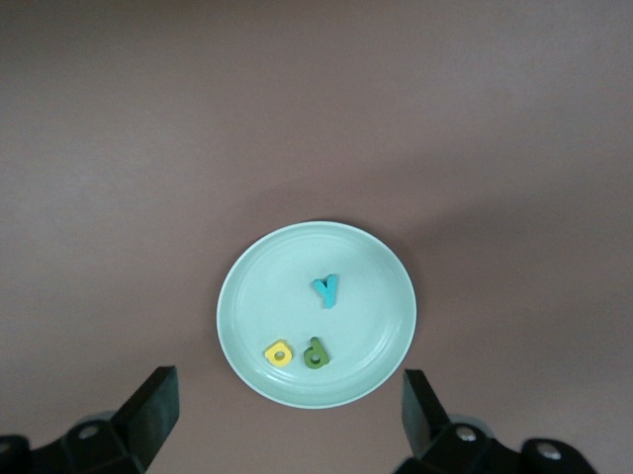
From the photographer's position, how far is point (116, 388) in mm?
406

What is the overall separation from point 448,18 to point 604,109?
0.606 ft

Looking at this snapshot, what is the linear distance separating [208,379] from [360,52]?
367 mm

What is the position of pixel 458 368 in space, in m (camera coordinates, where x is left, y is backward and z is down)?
(-0.156, -0.427, 0.146)

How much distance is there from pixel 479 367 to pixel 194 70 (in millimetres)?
429

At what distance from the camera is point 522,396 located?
43.9 cm

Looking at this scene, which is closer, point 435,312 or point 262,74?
point 262,74

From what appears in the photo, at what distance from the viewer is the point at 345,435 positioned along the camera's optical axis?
0.43 metres

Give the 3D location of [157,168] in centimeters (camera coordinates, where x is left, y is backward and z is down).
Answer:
(15.5, -36.6, -6.7)

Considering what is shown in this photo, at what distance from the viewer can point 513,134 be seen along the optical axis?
38.1 centimetres

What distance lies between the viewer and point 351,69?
0.36 meters

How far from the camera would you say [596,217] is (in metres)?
0.40

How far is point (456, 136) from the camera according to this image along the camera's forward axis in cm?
37.8

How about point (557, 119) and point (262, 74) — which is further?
point (557, 119)

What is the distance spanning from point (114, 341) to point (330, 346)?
0.742 feet

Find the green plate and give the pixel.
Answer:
(385,296)

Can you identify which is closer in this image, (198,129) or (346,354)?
(198,129)

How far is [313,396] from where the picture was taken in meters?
0.41
